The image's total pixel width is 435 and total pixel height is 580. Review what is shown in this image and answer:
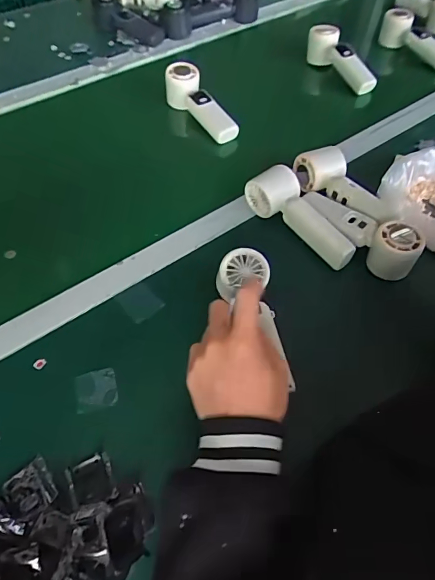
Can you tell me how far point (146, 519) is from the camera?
361mm

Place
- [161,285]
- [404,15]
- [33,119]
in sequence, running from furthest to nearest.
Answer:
1. [404,15]
2. [33,119]
3. [161,285]

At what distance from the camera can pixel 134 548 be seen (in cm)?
33.9

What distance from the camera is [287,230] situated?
54.5cm

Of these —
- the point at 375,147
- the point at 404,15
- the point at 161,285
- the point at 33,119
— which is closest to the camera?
the point at 161,285

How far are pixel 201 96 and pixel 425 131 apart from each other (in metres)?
0.399

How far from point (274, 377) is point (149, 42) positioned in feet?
2.499

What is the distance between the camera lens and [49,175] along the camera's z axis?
2.800 ft

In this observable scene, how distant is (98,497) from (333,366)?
0.306 meters

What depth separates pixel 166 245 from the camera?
53.1 centimetres

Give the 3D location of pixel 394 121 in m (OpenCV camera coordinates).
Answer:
(0.302, -0.288, 0.694)

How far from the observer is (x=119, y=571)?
0.331m

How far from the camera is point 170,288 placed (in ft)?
1.595

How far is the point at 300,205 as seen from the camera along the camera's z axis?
525mm

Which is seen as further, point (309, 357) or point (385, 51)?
point (385, 51)

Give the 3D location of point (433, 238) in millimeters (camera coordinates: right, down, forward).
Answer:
(279, -66, 525)

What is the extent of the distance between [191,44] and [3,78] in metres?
0.365

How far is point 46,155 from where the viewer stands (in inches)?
32.15

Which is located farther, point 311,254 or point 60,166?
point 60,166

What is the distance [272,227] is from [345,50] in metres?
0.436

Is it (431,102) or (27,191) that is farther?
(27,191)

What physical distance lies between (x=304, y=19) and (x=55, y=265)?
859 mm

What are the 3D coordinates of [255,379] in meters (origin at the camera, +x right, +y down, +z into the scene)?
(0.030, 0.071, 0.322)
